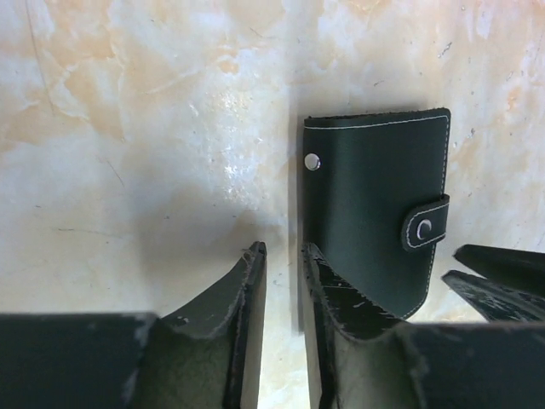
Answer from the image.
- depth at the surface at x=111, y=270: 12.5cm.
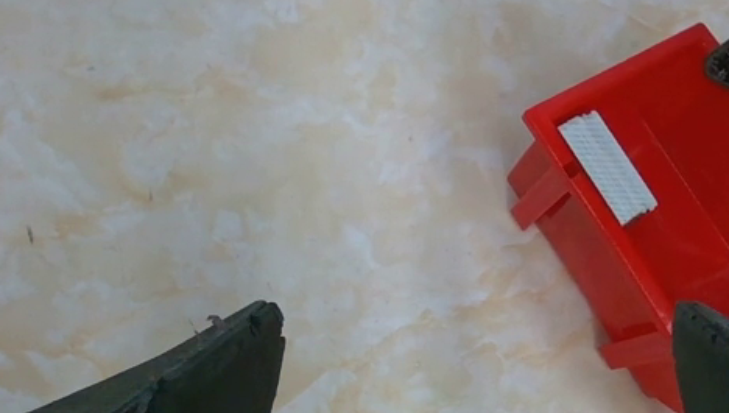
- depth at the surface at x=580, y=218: 31.1cm.
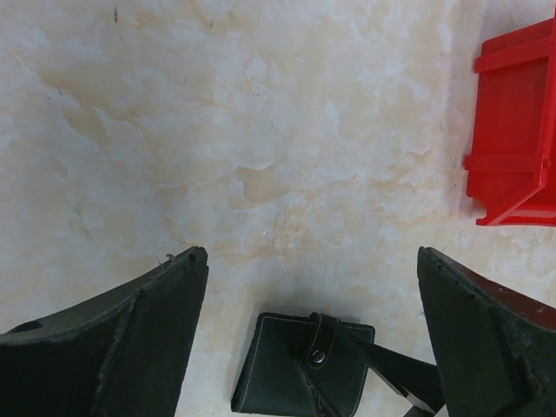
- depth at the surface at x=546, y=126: 26.4cm.
